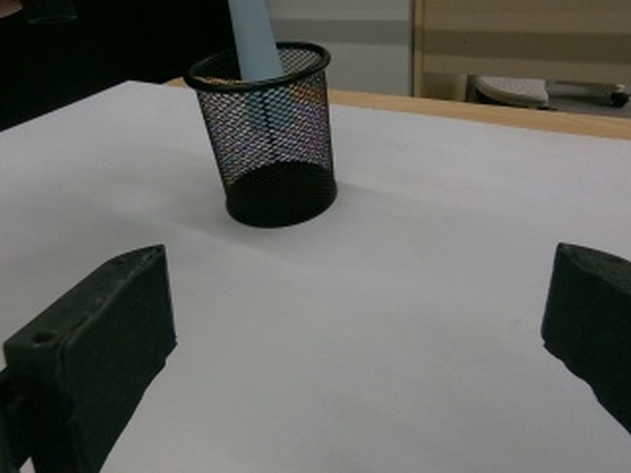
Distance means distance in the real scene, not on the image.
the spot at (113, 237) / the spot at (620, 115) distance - 203 cm
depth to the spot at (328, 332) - 21 cm
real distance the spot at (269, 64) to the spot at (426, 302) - 18 cm
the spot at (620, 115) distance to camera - 171 cm
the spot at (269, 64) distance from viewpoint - 28 cm
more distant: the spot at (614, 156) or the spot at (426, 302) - the spot at (614, 156)
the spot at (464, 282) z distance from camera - 23 cm
